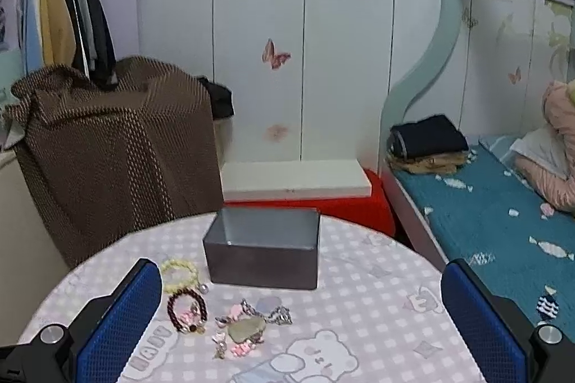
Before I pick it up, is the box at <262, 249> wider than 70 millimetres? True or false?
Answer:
True
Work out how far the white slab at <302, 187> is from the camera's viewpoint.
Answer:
137.0 centimetres.
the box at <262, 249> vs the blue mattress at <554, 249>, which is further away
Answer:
That would be the blue mattress.
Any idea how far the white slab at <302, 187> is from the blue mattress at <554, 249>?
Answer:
Around 96.2 centimetres, point to point.
